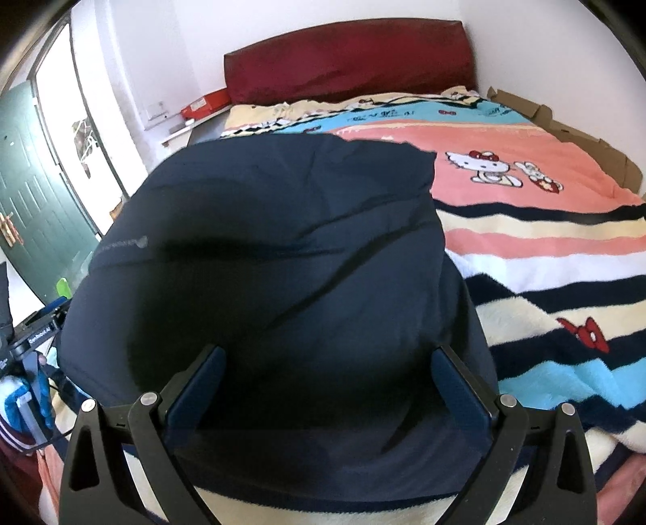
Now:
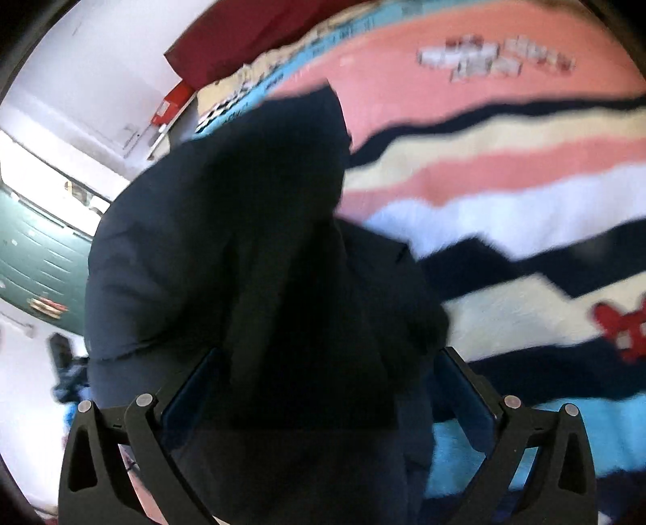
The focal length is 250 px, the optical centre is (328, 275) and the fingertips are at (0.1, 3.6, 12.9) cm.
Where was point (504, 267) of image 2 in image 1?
[502, 292]
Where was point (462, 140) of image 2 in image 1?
[477, 220]
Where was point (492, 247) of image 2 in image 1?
[495, 281]
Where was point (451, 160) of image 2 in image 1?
[469, 231]
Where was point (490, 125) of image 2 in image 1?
[496, 216]
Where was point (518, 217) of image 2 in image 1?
[509, 271]
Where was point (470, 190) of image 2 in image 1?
[481, 250]
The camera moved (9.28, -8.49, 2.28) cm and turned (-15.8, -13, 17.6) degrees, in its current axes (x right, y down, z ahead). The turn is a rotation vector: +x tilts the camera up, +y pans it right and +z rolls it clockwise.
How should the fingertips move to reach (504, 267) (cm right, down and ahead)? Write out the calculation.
Same point in image 1: (502, 292)
Lens distortion: too large to triangulate
Depth ≈ 12.5 cm
Right of the camera ≈ 10.7 cm
Down from the camera ≈ -0.5 cm
From the fingertips = (right, down, depth) − fingertips = (10.7, -0.5, 12.5) − (0.1, 3.6, 12.9) = (10.6, -4.1, -0.4) cm
Is that point where the fingertips would close? no
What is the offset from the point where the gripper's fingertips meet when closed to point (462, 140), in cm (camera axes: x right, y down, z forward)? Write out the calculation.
Same point in image 1: (477, 220)
Lens distortion: too large to triangulate
Depth ≈ 18.4 cm
Right of the camera ≈ 12.5 cm
Down from the camera ≈ -12.6 cm
From the fingertips = (right, down, depth) − fingertips = (12.5, -12.6, 18.4) − (0.1, 3.6, 12.9) = (12.4, -16.2, 5.5) cm
Is that point where the fingertips would close? no
